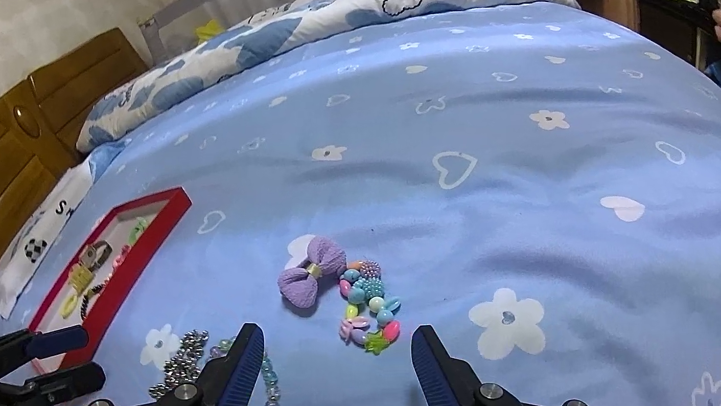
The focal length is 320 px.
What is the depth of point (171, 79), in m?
0.893
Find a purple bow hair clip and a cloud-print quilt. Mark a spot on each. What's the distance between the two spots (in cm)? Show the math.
Purple bow hair clip: pixel (326, 258), depth ~ 20.1 cm
Cloud-print quilt: pixel (195, 71), depth ~ 86.7 cm
Offset across the image ~ 75.8 cm
Depth offset = 86.7 - 20.1 = 66.6 cm
Straight-line distance = sqrt(offset across the image**2 + depth offset**2) = sqrt(75.8**2 + 66.6**2) = 100.9 cm
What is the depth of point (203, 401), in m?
0.071
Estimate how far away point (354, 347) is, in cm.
16.4
